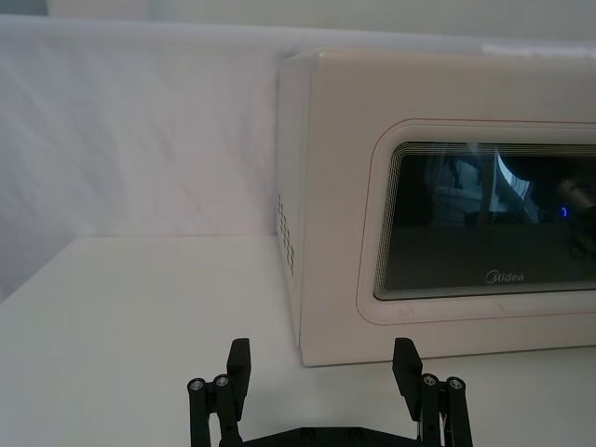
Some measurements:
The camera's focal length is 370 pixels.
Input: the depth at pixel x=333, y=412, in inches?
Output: 10.8
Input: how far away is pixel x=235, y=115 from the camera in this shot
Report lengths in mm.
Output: 498
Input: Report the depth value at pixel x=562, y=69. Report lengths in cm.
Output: 23.0
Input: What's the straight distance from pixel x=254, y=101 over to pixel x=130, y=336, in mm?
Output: 324
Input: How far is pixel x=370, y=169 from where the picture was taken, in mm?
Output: 239
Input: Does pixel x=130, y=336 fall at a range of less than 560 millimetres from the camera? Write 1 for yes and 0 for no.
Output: 1
